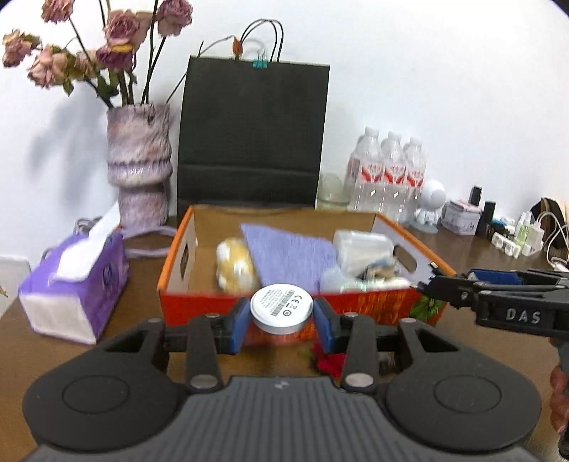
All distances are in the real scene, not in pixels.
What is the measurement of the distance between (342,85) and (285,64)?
0.17 metres

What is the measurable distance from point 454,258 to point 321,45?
540mm

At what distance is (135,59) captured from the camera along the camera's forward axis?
293 mm

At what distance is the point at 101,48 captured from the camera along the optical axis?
0.764 ft

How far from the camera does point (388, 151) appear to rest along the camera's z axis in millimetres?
551

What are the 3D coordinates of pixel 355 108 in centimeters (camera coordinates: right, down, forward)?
(16.4, -29.3, 53.0)

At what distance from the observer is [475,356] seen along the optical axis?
0.192ft

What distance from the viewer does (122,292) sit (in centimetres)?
29.4

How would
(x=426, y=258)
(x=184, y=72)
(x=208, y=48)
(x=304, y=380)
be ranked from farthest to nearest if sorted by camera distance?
(x=184, y=72) → (x=208, y=48) → (x=426, y=258) → (x=304, y=380)

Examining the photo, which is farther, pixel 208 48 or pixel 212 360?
pixel 208 48

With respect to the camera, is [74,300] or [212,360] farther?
[74,300]

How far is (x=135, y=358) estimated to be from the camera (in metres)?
0.06

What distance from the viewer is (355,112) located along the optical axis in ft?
1.75

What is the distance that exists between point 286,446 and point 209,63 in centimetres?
48.8

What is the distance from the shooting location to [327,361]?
0.706 ft

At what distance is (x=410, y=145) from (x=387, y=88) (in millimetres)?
149

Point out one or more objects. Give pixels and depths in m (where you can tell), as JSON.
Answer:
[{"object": "red rose", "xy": [329, 361], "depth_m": 0.215}, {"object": "round white tin", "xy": [282, 308], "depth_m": 0.137}, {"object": "orange cardboard box", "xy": [178, 245], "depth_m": 0.286}, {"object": "clear plastic tub", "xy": [363, 245]}, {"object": "purple cloth", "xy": [288, 252], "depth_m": 0.308}, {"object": "black paper bag", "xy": [253, 132], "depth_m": 0.426}]

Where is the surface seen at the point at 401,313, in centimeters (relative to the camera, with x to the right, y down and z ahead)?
(13.1, 8.3, 26.4)
